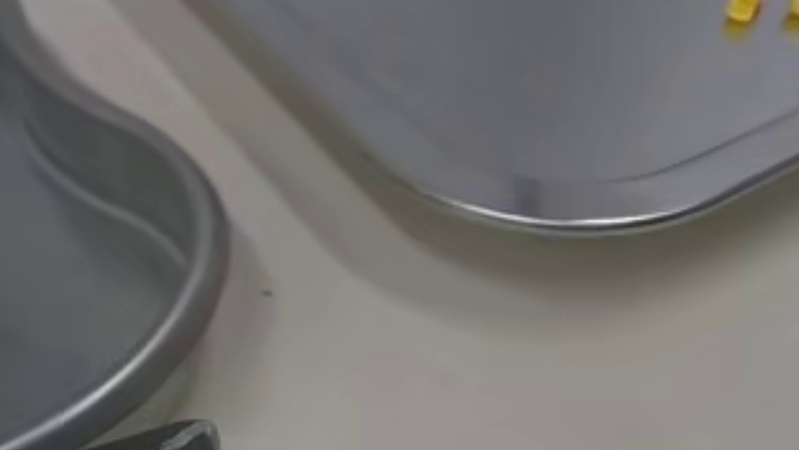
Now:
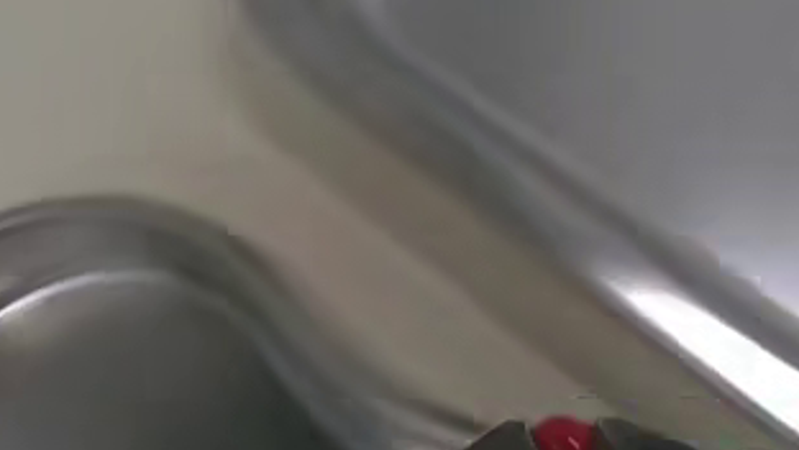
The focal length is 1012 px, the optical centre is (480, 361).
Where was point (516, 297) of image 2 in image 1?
[233, 108]
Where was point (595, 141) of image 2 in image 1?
[352, 30]
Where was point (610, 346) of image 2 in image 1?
[294, 152]
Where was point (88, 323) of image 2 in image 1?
out of view
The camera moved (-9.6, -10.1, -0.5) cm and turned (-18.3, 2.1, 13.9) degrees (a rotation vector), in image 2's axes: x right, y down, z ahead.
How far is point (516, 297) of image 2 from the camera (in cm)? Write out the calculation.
Match in image 1: (233, 108)
Lens distortion: small
Without the rotation = (233, 108) rotated by (18.3, -2.1, -13.9) degrees = (52, -194)
Disparity in y = -194 - 297 = -491 px
Pixels from centre = -194 - 361 = -555 px
Depth = (focal length · move down - pixels from centre · move ahead) / disparity = (1012 · (-10.1) - (-555) · (-0.5)) / (-491) = (-10221.2 - 277.5) / (-491) = -10498.7 / (-491) = 21.4 cm
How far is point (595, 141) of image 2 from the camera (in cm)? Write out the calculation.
Match in image 1: (352, 30)
Lens distortion: small
Without the rotation = (352, 30) rotated by (18.3, -2.1, -13.9) degrees = (155, -329)
Disparity in y = -329 - 141 = -470 px
Pixels from centre = -329 - 361 = -690 px
Depth = (focal length · move down - pixels from centre · move ahead) / disparity = (1012 · (-10.1) - (-690) · (-0.5)) / (-470) = (-10221.2 - 345) / (-470) = -10566.2 / (-470) = 22.5 cm
